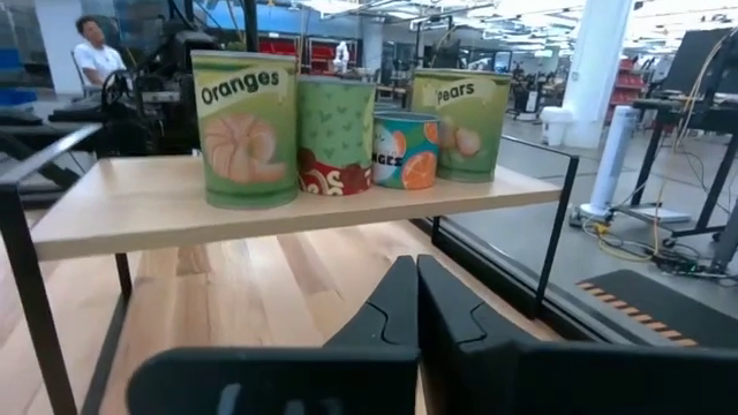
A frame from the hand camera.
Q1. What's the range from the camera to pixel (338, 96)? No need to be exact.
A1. ~27 cm

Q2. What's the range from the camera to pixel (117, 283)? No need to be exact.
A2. ~42 cm

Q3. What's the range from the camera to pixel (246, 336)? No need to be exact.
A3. ~37 cm

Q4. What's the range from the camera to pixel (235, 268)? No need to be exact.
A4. ~48 cm

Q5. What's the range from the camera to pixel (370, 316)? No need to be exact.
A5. ~7 cm

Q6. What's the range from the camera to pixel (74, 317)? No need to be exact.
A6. ~37 cm

